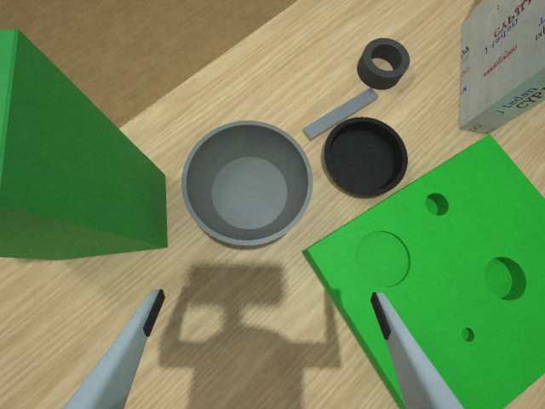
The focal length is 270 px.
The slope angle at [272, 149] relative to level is 62 degrees.
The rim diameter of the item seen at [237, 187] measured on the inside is 10 centimetres.
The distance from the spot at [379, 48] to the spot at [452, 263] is 22 centimetres.
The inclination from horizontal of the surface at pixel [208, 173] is 58 degrees.
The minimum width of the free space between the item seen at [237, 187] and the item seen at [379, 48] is 12 centimetres.
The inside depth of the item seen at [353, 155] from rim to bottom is 1 centimetre.
